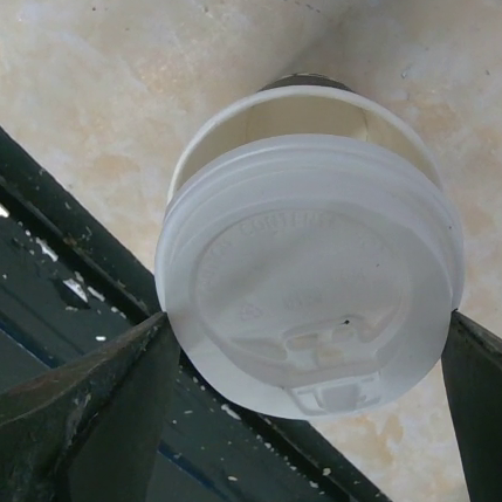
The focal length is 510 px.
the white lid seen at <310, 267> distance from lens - 13.0 centimetres
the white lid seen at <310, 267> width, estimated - 8.2 centimetres
